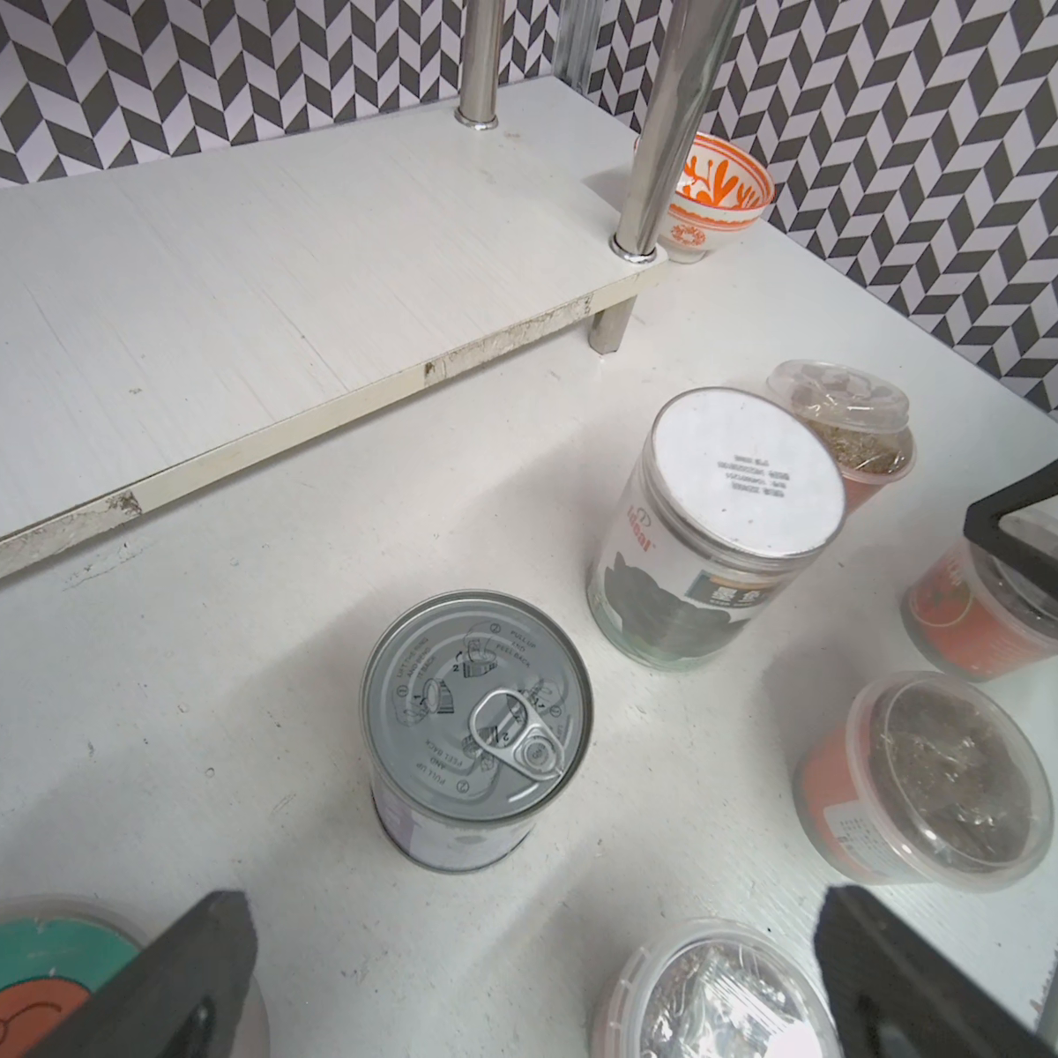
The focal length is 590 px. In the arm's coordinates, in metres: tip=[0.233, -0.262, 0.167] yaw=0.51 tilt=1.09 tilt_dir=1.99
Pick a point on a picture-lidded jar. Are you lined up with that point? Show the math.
Picture-lidded jar: pixel (729, 516)
Spot straight below the gripper: (434, 956)
Offset right in the picture ≈ 0.095 m
Offset up in the picture ≈ 0.128 m
Picture right, in the arm's axes = (cos(yaw), sin(yaw)) = (cos(0.51), sin(0.51)) = (0.873, 0.488)
Picture up, in the arm's axes = (-sin(yaw), cos(yaw)) = (-0.488, 0.873)
Move = offset right * picture right + offset up * picture up = 0.095 * (0.873, 0.488) + 0.128 * (-0.488, 0.873) = (0.020, 0.158) m
New position = tip + move = (0.233, -0.262) + (0.020, 0.158) = (0.253, -0.104) m
Length of the move = sqrt(0.020^2 + 0.158^2) = 0.159 m
Lined up (within 0.02 m)? 0.159 >= 0.02, so no
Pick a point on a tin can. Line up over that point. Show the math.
Tin can: pixel (476, 685)
Spot straight below the gripper: (434, 956)
Offset right in the picture ≈ 0.003 m
Offset up in the picture ≈ 0.066 m
Picture right, in the arm's axes = (cos(yaw), sin(yaw)) = (cos(0.51), sin(0.51)) = (0.873, 0.488)
Picture up, in the arm's axes = (-sin(yaw), cos(yaw)) = (-0.488, 0.873)
Move = offset right * picture right + offset up * picture up = 0.003 * (0.873, 0.488) + 0.066 * (-0.488, 0.873) = (-0.030, 0.059) m
New position = tip + move = (0.233, -0.262) + (-0.030, 0.059) = (0.203, -0.203) m
Length of the move = sqrt((-0.030)^2 + 0.059^2) = 0.066 m
Lined up before the move (within 0.02 m)? 0.066 >= 0.02, so no
